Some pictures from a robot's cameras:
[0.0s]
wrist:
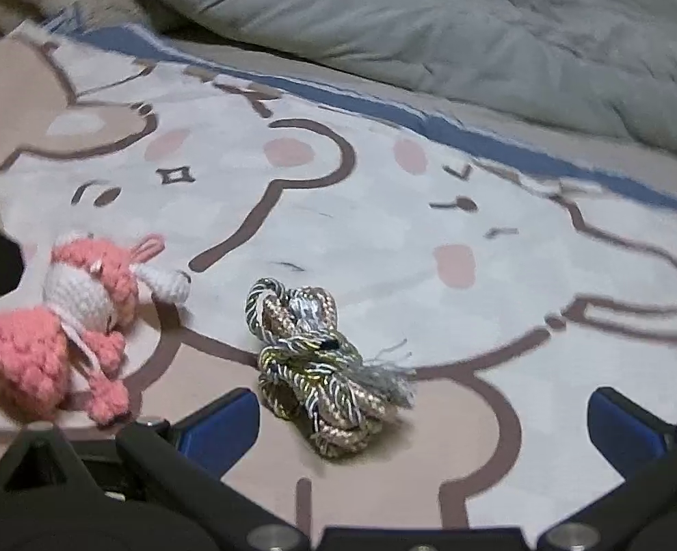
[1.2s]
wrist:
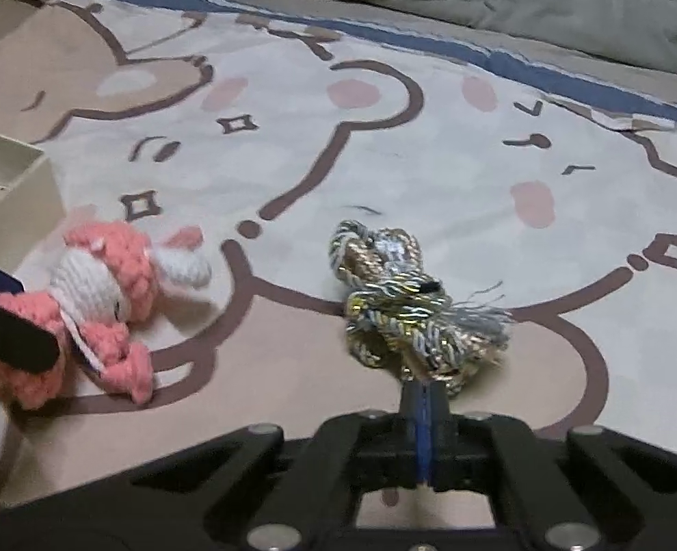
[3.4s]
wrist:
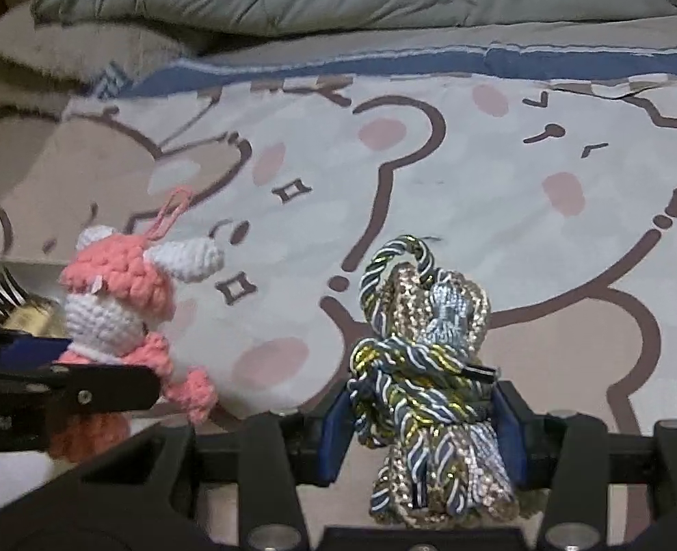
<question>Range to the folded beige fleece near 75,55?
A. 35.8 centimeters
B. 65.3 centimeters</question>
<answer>B. 65.3 centimeters</answer>
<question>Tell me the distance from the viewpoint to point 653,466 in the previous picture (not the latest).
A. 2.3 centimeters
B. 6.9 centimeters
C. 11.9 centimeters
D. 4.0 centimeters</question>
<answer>B. 6.9 centimeters</answer>
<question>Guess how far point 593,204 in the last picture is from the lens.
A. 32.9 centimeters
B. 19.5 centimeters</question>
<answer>A. 32.9 centimeters</answer>
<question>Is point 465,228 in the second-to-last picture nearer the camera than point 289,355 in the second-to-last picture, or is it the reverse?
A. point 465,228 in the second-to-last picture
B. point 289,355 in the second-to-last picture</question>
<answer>B. point 289,355 in the second-to-last picture</answer>
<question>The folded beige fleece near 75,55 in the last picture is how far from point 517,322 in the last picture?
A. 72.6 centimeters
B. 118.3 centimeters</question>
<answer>A. 72.6 centimeters</answer>
